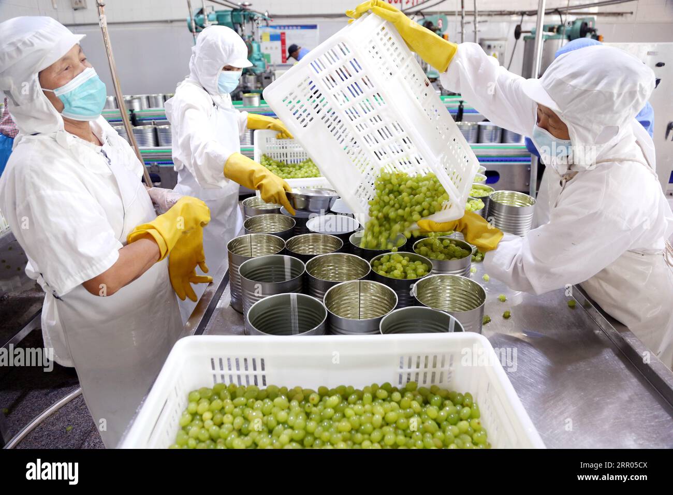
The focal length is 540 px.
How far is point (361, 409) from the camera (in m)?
0.77
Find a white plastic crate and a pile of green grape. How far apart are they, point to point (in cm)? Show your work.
White plastic crate: pixel (334, 372), depth: about 80.8 cm
Pile of green grape: pixel (331, 417), depth: about 77.6 cm
Difference in the image plane: about 5.6 cm
Depth difference = 80.8 - 77.6 = 3.2 cm
Total distance = sqrt(difference in the image plane^2 + depth difference^2) = sqrt(5.6^2 + 3.2^2) = 6.4 cm
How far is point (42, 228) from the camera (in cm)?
89.0
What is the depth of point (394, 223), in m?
1.10
